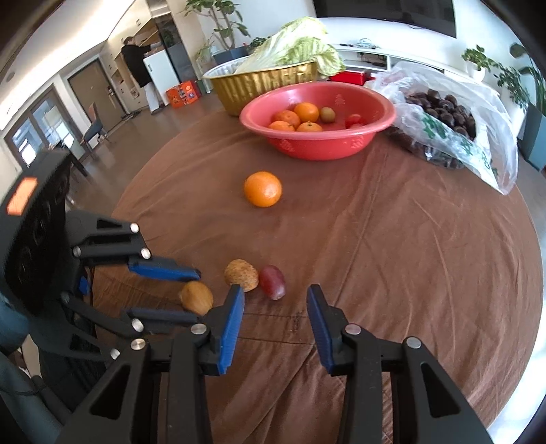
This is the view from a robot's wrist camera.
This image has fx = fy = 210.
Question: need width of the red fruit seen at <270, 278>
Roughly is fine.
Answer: about 0.02 m

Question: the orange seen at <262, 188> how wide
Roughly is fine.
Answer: about 0.04 m

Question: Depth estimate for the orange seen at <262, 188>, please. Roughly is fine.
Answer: about 0.19 m

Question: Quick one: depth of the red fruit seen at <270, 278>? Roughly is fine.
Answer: about 0.15 m

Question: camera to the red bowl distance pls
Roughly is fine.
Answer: about 0.20 m

